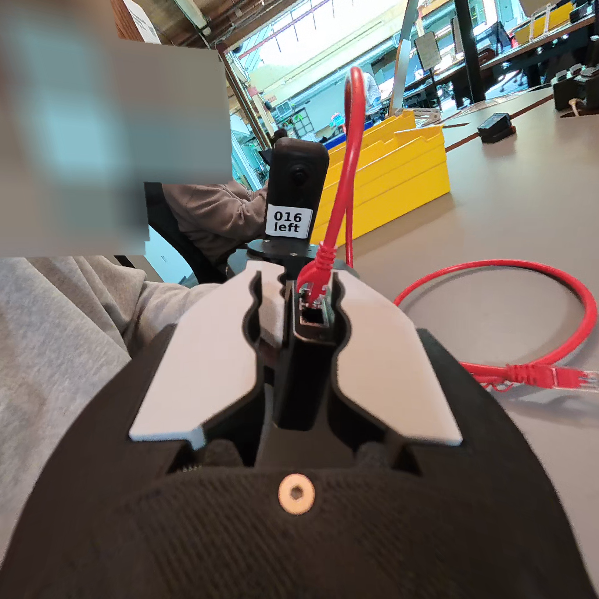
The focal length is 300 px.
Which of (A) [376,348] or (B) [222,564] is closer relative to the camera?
(B) [222,564]

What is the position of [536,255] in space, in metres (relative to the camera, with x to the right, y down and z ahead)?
(0.212, -0.040, 0.264)

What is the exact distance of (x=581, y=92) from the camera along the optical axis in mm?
491

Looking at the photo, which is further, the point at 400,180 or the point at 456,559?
the point at 400,180

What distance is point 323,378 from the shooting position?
0.129 metres

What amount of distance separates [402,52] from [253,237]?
0.822 m

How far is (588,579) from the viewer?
0.154 feet

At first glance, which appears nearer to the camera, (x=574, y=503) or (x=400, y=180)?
(x=574, y=503)

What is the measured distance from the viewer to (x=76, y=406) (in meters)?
0.241

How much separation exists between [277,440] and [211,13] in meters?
6.762

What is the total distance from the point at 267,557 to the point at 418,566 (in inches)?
0.86

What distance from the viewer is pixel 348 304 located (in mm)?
106

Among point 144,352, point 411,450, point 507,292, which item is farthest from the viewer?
point 507,292

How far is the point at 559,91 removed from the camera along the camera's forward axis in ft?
1.741

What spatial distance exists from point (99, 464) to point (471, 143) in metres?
0.820

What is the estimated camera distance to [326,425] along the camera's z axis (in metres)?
0.224

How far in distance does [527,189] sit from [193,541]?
47.6cm

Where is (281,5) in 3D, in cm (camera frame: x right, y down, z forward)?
(-29.5, -490.9, 476.7)

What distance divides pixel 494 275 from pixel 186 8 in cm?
577.6

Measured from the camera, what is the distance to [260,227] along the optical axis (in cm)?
105.1

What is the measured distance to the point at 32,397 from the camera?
22.2cm

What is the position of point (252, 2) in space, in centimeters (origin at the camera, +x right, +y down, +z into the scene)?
(-76.5, -490.7, 471.5)

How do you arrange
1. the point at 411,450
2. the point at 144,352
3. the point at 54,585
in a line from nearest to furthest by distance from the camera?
the point at 54,585
the point at 411,450
the point at 144,352
